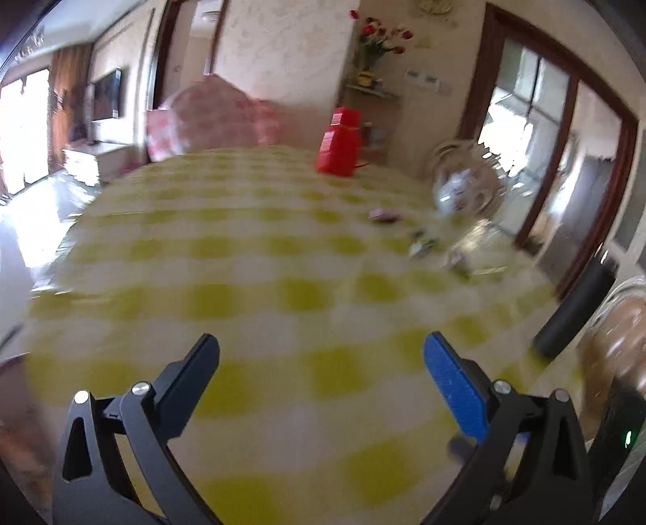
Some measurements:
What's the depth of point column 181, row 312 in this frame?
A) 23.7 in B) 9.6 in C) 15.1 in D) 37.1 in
B
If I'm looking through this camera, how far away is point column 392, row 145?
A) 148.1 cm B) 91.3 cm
A
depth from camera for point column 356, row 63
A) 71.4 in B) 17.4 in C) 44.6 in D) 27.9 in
C
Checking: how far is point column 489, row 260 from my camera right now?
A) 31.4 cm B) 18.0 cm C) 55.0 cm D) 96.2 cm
C
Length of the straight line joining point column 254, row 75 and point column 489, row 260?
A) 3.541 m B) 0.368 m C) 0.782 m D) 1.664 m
D
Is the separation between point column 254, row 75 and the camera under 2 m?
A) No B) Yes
B
